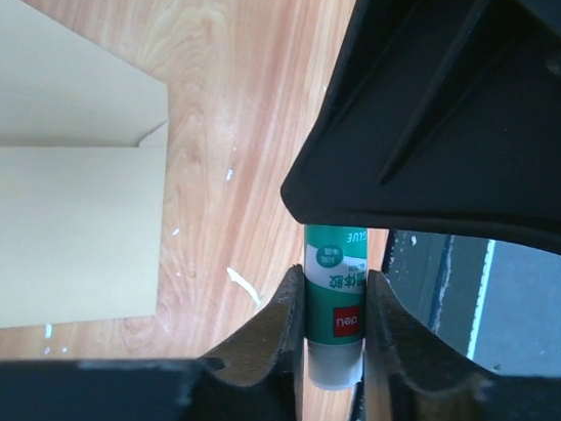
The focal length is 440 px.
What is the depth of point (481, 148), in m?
0.084
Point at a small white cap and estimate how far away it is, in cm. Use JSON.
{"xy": [333, 359], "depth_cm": 13.4}
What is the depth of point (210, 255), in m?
0.268
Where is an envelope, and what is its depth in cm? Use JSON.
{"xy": [37, 116], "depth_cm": 20.9}
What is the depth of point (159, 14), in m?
0.238
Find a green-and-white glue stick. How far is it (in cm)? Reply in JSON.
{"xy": [336, 244], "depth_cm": 12.7}
